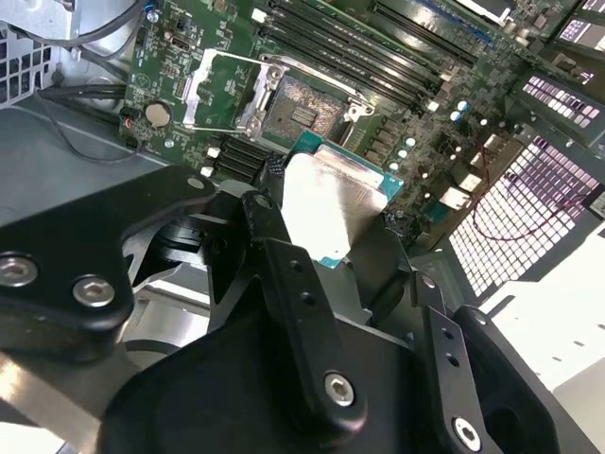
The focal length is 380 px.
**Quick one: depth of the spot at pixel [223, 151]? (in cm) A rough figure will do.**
33 cm

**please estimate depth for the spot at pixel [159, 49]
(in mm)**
290 mm

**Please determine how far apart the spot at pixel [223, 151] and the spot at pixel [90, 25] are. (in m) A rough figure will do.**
0.14 m

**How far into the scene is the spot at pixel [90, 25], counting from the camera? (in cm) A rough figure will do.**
29 cm

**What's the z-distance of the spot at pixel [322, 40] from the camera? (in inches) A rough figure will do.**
11 in

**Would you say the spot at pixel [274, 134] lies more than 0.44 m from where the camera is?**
no

